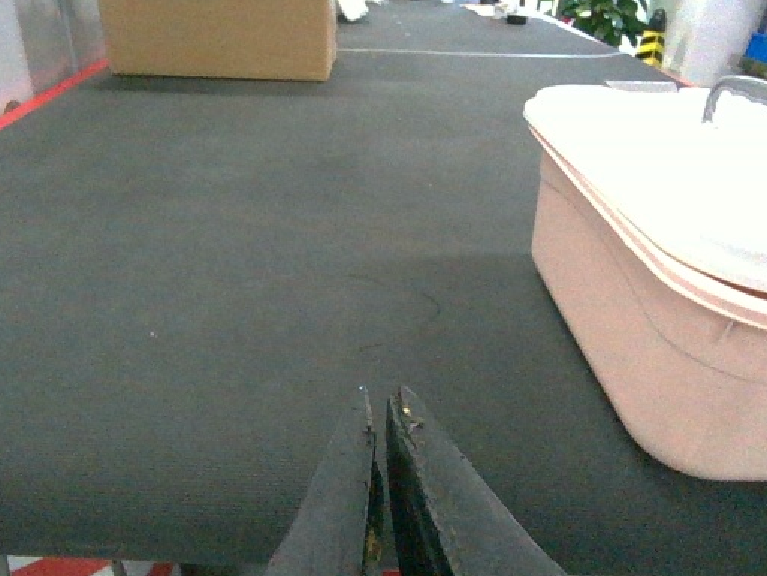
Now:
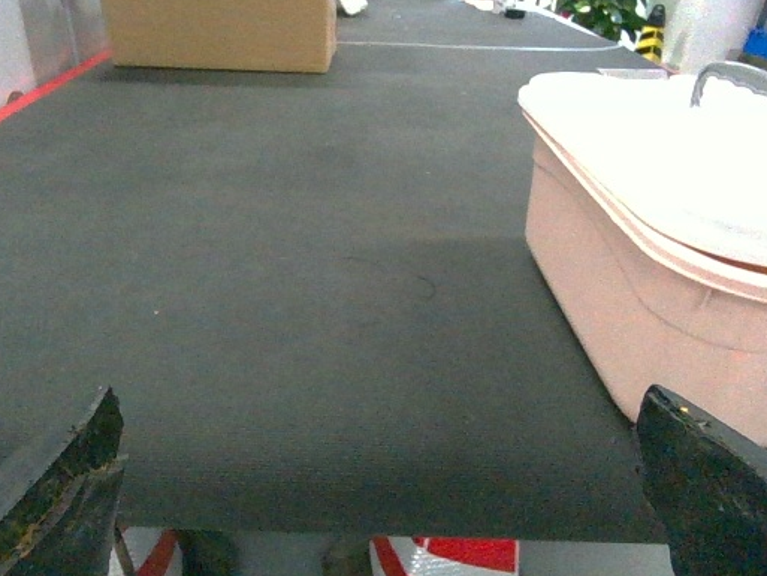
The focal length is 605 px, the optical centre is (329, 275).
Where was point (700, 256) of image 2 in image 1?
[719, 285]
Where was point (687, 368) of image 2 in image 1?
[705, 400]
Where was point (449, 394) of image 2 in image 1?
[455, 421]
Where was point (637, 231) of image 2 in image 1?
[653, 257]
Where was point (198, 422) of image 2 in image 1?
[194, 452]
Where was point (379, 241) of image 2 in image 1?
[381, 257]
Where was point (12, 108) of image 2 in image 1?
[10, 118]
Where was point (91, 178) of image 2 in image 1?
[88, 191]
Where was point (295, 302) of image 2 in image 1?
[295, 323]
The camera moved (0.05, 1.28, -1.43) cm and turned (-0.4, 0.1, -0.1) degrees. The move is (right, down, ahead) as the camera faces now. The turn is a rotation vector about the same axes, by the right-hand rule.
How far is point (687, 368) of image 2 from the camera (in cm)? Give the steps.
Same point in image 1: (705, 400)
Lens distortion: small
With the camera's turn undone = (705, 400) rotated by (0.4, -0.1, 0.1) degrees = (703, 396)
Parallax in y = 396 - 368 = 28 px
Pixels from centre = 396 - 275 = 121 px
Depth = (focal length * move down - pixels from centre * move ahead) / parallax = (605 * 1.28 - 121 * (-1.43)) / 28 = (774.4 - (-173.03)) / 28 = 947.43 / 28 = 33.8 cm
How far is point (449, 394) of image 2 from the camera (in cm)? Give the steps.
Same point in image 1: (455, 421)
Lens distortion: small
With the camera's turn undone = (455, 421) rotated by (0.4, -0.1, 0.1) degrees = (453, 417)
Parallax in y = 417 - 394 = 23 px
Pixels from centre = 417 - 275 = 142 px
Depth = (focal length * move down - pixels from centre * move ahead) / parallax = (605 * 1.28 - 142 * (-1.43)) / 23 = (774.4 - (-203.06)) / 23 = 977.46 / 23 = 42.5 cm
